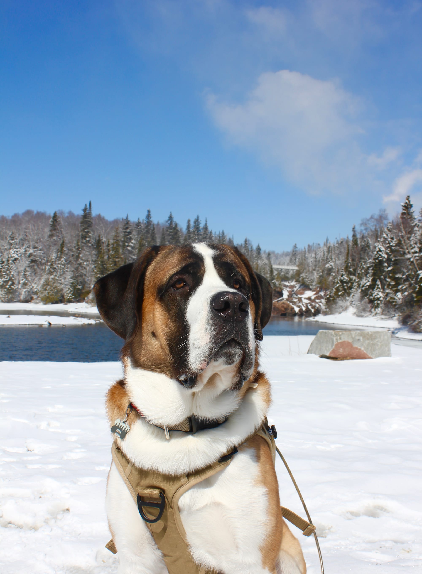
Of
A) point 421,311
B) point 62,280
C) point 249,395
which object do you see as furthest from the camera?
point 62,280

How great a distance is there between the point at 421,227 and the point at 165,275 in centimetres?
4664

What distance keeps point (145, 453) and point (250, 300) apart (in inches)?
51.5

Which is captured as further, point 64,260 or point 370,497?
point 64,260

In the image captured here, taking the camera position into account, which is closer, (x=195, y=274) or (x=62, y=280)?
(x=195, y=274)

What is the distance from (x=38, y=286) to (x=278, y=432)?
6953cm

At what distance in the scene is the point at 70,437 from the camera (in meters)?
4.87

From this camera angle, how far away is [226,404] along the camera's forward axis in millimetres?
2285

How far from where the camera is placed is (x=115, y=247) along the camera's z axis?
6644 centimetres

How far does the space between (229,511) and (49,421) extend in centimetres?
435

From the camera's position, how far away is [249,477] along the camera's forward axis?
202 cm

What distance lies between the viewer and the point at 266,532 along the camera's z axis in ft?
6.41

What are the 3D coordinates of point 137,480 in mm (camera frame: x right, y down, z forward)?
(-412, 1089, 2064)

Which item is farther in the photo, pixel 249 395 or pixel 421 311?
pixel 421 311

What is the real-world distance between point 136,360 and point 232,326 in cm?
72

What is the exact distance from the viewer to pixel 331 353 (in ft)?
43.1

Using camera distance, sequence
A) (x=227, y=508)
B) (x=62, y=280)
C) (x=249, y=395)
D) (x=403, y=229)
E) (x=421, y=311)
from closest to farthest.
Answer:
(x=227, y=508)
(x=249, y=395)
(x=421, y=311)
(x=403, y=229)
(x=62, y=280)

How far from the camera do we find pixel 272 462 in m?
2.23

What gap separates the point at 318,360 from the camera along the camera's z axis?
1300 cm

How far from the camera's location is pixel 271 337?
2484cm

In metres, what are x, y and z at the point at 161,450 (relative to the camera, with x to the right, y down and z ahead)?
(-0.29, 0.95, 2.12)

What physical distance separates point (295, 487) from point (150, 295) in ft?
5.70

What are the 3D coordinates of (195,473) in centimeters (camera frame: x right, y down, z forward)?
(-8, 103, 202)
